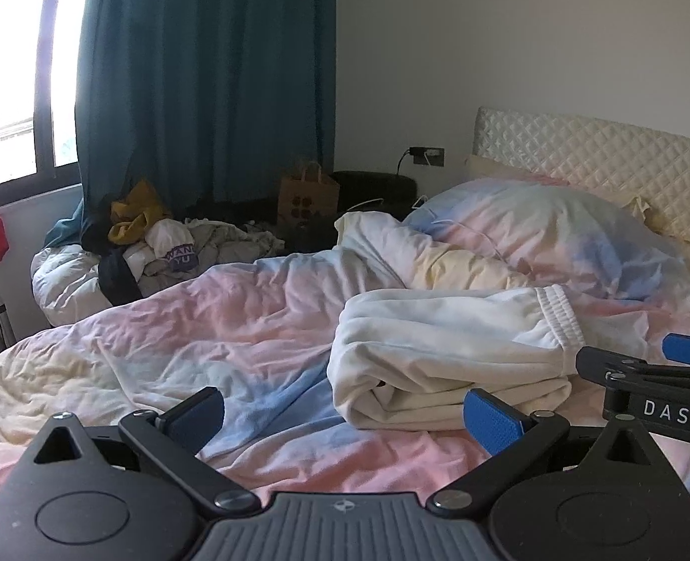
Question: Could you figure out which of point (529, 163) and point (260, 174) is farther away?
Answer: Looks like point (260, 174).

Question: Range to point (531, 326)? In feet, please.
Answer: Roughly 1.5 feet.

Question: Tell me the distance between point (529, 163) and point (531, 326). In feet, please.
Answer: approx 3.4 feet

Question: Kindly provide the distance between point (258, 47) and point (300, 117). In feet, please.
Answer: It comes to 1.6 feet.

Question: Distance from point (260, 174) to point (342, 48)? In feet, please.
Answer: My estimate is 3.0 feet.

